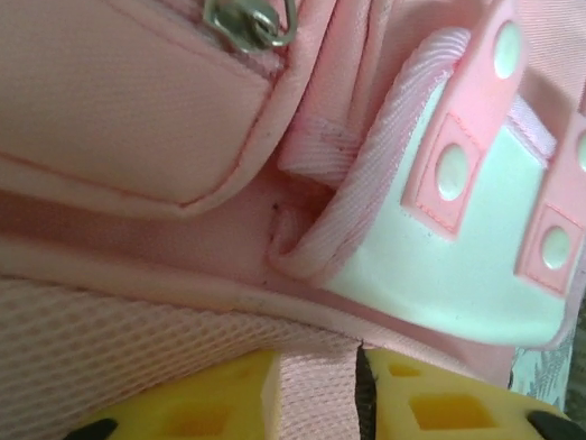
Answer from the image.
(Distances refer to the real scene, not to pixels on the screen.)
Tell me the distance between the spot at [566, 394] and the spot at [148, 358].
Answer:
28.3 in
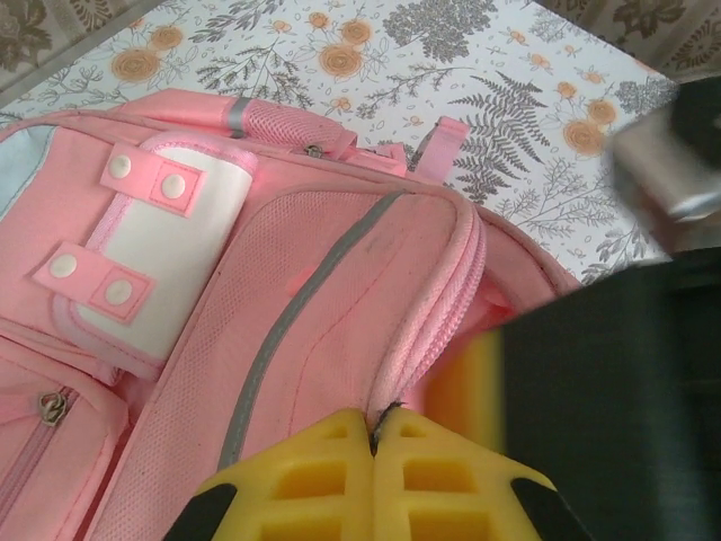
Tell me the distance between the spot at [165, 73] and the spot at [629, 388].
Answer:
16.6 in
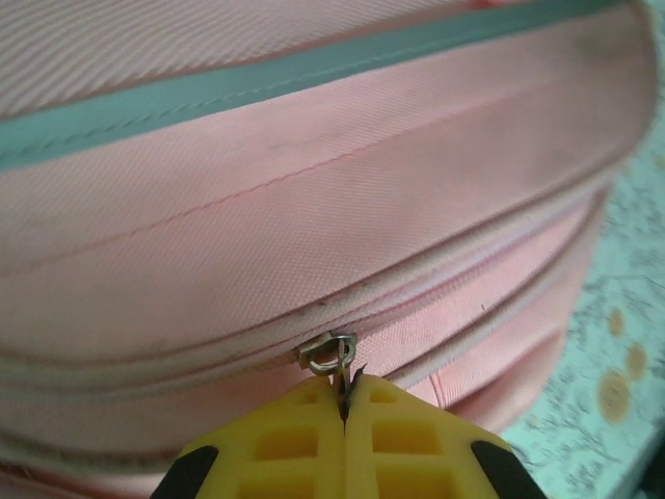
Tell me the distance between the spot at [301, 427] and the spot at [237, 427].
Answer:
0.4 in
